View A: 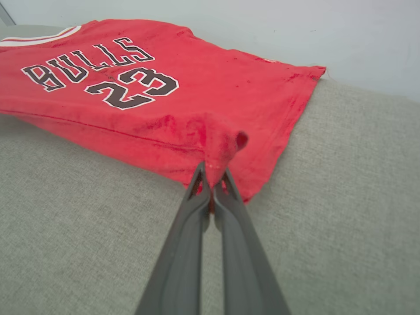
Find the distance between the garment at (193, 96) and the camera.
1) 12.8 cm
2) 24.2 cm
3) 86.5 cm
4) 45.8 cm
2)
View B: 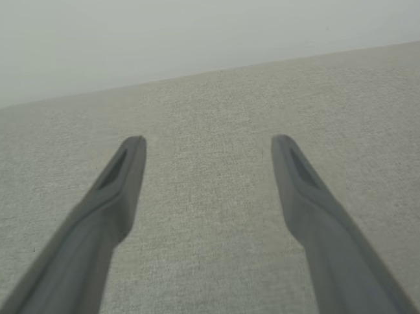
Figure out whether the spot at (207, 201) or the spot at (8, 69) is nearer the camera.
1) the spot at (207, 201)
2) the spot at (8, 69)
1)
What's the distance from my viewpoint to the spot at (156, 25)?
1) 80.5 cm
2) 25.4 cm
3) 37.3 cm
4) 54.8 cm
4)
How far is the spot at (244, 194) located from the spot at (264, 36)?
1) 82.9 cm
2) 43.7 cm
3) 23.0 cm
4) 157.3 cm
2)
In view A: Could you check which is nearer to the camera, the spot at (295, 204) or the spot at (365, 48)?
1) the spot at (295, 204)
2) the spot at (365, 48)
1)
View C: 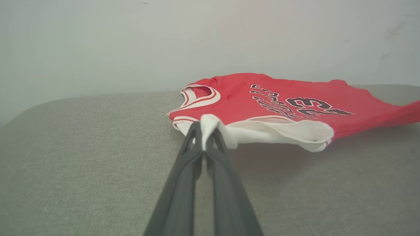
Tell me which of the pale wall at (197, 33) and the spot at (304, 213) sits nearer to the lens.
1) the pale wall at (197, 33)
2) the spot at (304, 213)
2)
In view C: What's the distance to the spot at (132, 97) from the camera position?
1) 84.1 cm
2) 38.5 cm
2)
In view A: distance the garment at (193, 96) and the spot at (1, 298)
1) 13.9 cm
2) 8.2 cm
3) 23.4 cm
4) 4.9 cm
3)
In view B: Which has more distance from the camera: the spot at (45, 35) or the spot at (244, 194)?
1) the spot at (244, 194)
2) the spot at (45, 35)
2)
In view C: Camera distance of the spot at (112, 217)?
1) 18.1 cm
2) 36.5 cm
1)
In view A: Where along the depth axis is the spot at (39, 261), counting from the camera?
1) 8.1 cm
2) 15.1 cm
2)
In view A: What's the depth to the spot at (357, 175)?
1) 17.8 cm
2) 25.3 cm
1)
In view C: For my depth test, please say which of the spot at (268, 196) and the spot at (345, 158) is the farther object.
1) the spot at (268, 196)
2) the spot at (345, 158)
2)
